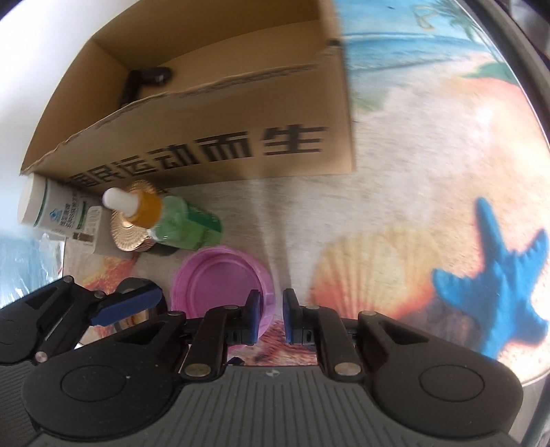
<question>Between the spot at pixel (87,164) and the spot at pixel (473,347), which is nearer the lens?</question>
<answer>The spot at pixel (473,347).</answer>
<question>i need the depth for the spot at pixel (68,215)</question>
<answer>Approx. 18.8 centimeters.</answer>
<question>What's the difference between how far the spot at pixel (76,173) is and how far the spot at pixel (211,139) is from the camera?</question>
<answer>Approx. 4.0 centimeters.</answer>
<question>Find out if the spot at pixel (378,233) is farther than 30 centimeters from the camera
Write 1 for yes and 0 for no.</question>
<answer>0</answer>
